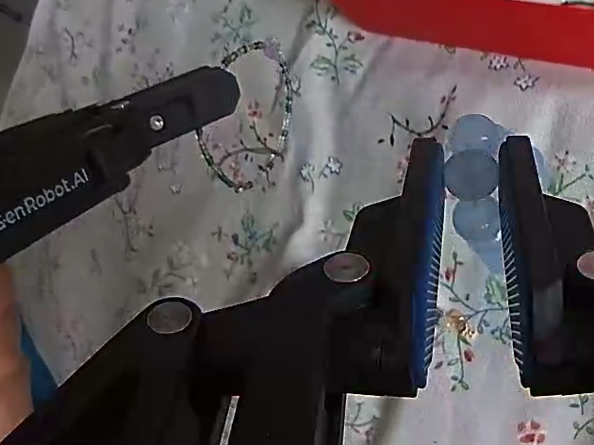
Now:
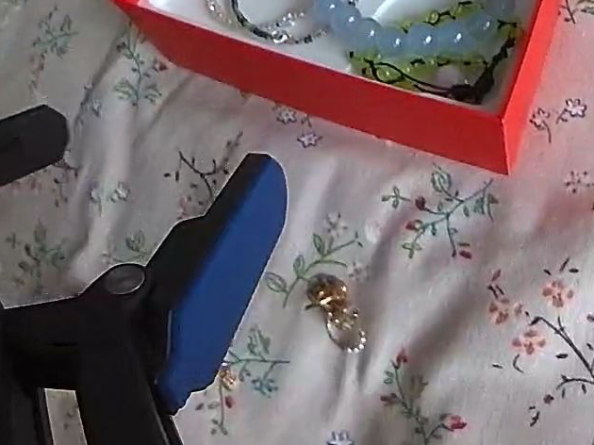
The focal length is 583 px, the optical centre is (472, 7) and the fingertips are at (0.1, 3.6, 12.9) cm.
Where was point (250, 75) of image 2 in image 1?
[456, 27]
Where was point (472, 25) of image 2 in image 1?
out of view
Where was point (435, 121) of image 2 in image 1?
out of view
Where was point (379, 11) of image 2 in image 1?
out of view
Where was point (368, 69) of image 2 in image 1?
out of view
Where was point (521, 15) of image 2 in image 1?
out of view
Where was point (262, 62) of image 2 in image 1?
[470, 10]
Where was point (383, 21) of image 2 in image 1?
out of view
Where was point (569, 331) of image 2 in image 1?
out of view
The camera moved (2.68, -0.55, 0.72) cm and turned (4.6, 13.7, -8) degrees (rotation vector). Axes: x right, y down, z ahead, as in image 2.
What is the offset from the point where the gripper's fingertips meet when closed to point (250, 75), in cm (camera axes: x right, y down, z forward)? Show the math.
Same point in image 1: (456, 27)
Lens distortion: too large to triangulate
Depth by eye ≈ 23.0 cm
Right of the camera ≈ -9.3 cm
Down from the camera ≈ 2.8 cm
Offset = (right, down, depth) − fingertips = (-9.3, 2.8, 23.0) − (0.1, 3.6, 12.9) = (-9.4, -0.8, 10.1) cm
Between the fingers? no
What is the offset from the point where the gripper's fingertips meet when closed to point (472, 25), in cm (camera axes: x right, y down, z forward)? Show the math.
Same point in image 1: out of view, so can't triangulate
Depth by eye ≈ 21.0 cm
Right of the camera = (x − centre x) × depth / focal length = (472 − 472) × 21.0 / 583 = 0.0 cm
Down from the camera = (y − centre y) × depth / focal length = (25 − 7) × 21.0 / 583 = 0.6 cm
Offset = (right, down, depth) − fingertips = (0.0, 0.6, 21.0) − (0.1, 3.6, 12.9) = (-0.1, -3.0, 8.1) cm
Between the fingers? no
